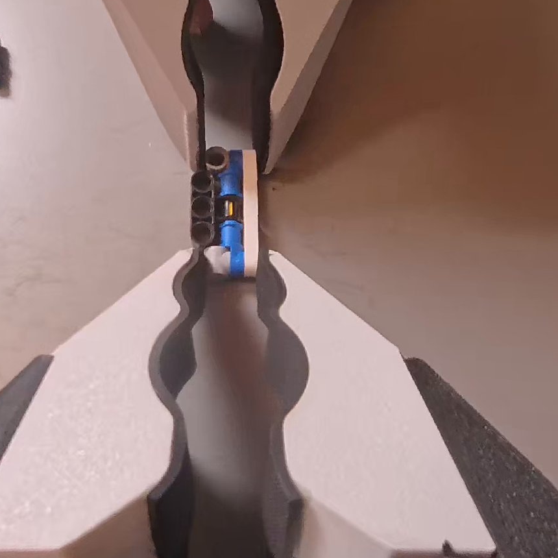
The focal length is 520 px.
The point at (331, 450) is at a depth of 7.7 cm.
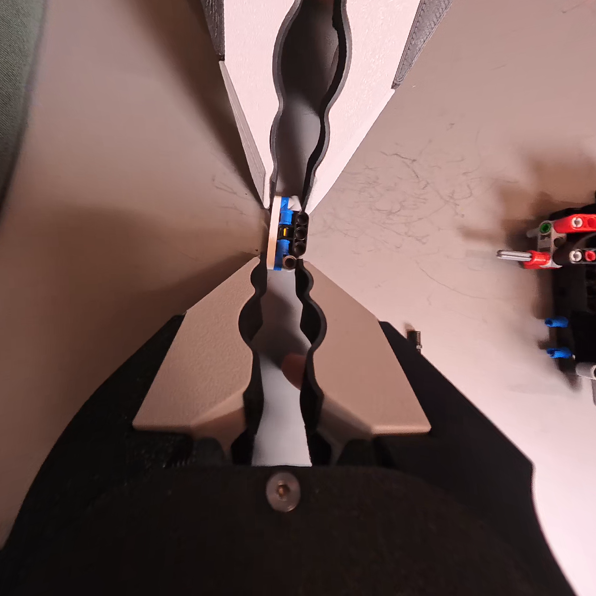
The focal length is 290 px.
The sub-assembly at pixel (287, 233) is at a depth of 15.1 cm.
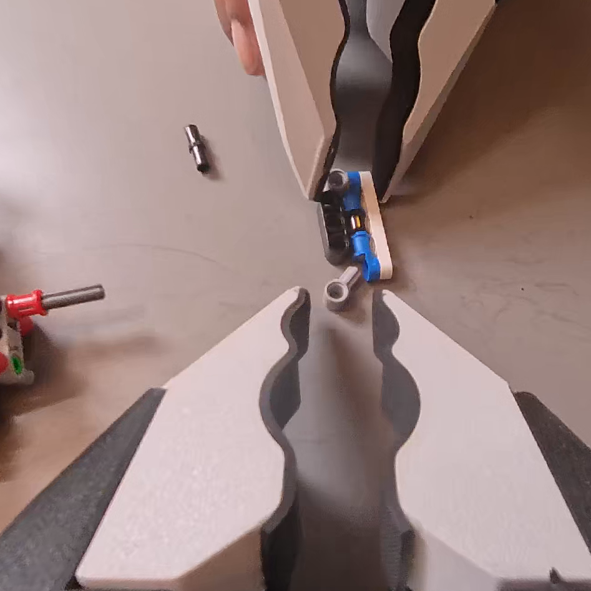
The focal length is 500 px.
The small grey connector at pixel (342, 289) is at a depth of 16.2 cm.
